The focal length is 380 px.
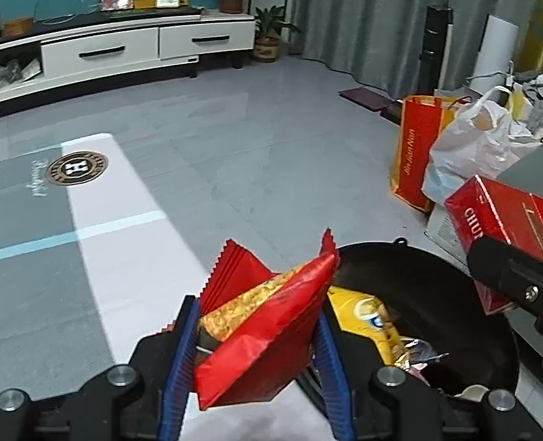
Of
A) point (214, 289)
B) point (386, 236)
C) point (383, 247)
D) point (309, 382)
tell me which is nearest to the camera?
point (214, 289)

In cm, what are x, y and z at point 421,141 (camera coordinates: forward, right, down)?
(110.0, 47.4, -24.6)

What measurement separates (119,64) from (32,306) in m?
1.73

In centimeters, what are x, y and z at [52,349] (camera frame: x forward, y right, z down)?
(24.4, -16.8, 10.1)

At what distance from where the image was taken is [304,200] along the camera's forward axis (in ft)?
3.85

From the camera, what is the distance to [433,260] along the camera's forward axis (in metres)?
0.37

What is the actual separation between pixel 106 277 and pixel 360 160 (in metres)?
1.26

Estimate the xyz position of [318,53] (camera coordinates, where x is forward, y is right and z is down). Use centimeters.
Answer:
(249.9, 34.8, -119.1)

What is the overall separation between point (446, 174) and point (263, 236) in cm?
53.8

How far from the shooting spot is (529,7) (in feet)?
4.10

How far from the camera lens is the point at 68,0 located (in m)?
1.51

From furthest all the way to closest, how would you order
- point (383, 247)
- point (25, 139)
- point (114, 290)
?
1. point (25, 139)
2. point (383, 247)
3. point (114, 290)

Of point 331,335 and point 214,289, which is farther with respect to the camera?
point 214,289

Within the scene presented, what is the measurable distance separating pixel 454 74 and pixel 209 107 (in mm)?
1284

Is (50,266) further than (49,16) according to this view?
No

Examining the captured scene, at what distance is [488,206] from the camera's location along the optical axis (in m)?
0.14

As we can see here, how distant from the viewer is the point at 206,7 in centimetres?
203.1

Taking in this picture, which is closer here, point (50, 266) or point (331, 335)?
point (331, 335)

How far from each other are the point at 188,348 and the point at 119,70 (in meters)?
1.93

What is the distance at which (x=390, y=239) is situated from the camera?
1.07 m

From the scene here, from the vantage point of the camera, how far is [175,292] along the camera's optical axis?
30.9cm

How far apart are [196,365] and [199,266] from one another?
24.7 centimetres

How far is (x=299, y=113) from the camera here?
1.75 metres
